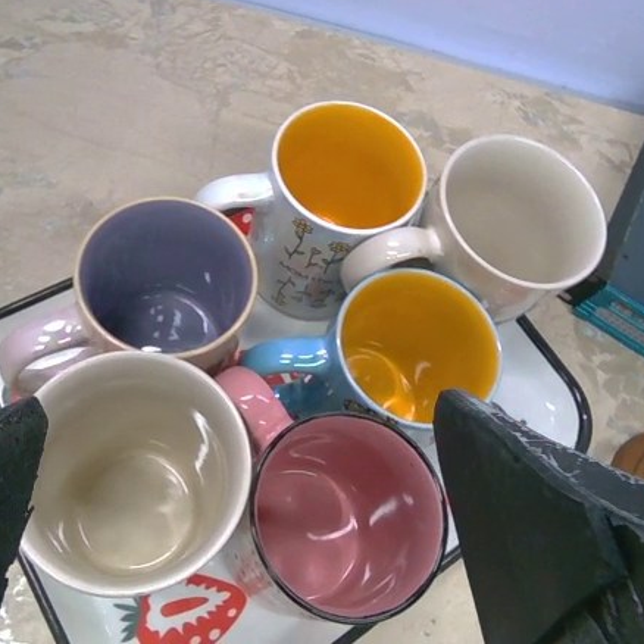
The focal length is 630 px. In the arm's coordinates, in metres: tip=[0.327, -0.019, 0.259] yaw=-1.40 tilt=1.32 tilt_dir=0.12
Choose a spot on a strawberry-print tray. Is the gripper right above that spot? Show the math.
Strawberry-print tray: at (200, 613)
Going straight down, the gripper lands at: (189, 530)
Offset right in the picture ≈ 0.009 m
Offset up in the picture ≈ -0.040 m
Picture right, in the arm's axes = (cos(yaw), sin(yaw)) = (cos(-1.40), sin(-1.40)) = (0.170, -0.985)
Picture up, in the arm's axes = (-sin(yaw), cos(yaw)) = (0.985, 0.170)
Move = offset right × picture right + offset up × picture up = 0.009 × (0.170, -0.985) + (-0.040) × (0.985, 0.170) = (-0.038, -0.016) m
New position = tip + move = (0.327, -0.019) + (-0.038, -0.016) = (0.289, -0.035) m
Distance to move = √((-0.038)² + (-0.016)²) = 0.041 m
Lined up (within 0.02 m)? 0.041 ≥ 0.02, so no
